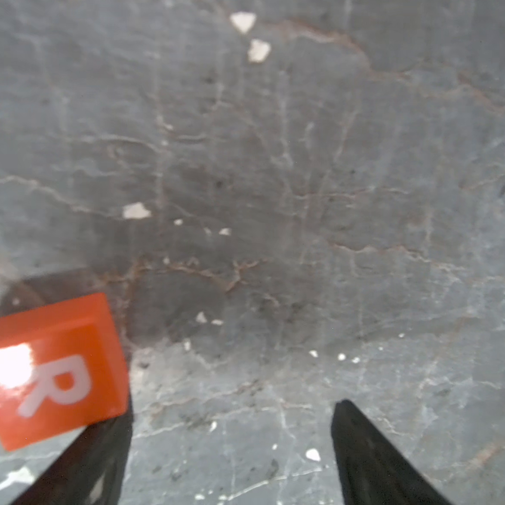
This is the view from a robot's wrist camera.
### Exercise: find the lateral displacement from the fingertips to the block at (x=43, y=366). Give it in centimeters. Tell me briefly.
4.7 centimeters to the left or so.

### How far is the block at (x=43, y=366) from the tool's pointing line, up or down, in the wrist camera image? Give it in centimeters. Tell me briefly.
About 3.2 centimeters up.

